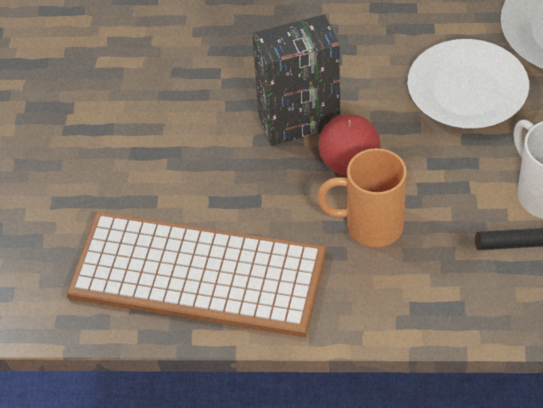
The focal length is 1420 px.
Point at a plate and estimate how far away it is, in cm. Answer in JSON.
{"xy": [468, 83], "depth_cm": 194.9}
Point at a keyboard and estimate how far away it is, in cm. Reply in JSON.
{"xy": [198, 274], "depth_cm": 175.8}
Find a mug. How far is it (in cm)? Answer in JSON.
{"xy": [369, 208], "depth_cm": 173.2}
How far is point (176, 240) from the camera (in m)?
1.791
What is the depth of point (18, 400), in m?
2.472
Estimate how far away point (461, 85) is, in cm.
194.8
